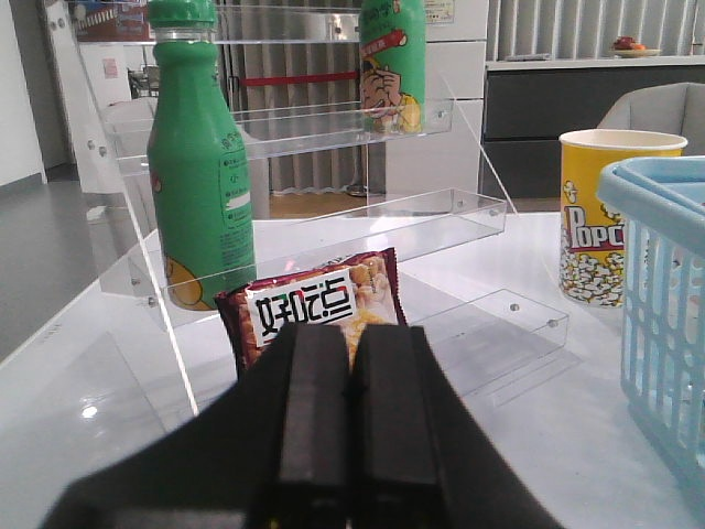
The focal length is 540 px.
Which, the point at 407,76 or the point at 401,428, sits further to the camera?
the point at 407,76

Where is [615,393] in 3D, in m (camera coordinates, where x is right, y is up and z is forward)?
(0.214, -0.126, 0.445)

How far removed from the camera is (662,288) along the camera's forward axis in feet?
1.132

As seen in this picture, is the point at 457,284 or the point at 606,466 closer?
the point at 606,466

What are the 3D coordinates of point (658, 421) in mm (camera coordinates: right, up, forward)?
(209, -124, 373)

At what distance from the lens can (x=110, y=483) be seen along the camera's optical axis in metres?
0.060

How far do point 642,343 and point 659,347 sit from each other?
0.94 inches

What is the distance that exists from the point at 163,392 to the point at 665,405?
38.4 cm

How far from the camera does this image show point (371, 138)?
522mm

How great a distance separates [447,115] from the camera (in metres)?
0.569

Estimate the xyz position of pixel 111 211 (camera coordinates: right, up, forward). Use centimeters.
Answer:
(-19.9, 2.4, 44.8)

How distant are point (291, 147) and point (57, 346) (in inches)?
12.29

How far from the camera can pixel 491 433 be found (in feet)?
1.328

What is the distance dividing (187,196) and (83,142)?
16.6cm

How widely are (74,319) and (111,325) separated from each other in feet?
0.164

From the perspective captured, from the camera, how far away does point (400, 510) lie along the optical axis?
6.9 cm

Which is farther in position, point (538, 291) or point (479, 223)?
point (538, 291)

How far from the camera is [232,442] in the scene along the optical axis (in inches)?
2.83

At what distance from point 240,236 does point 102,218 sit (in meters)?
0.183

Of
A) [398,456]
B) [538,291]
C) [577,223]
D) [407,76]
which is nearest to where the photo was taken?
[398,456]

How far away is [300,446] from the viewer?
0.075 m

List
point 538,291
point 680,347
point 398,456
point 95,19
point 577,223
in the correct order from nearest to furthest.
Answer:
point 398,456 < point 680,347 < point 95,19 < point 577,223 < point 538,291

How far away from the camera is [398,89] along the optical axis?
52.4 centimetres
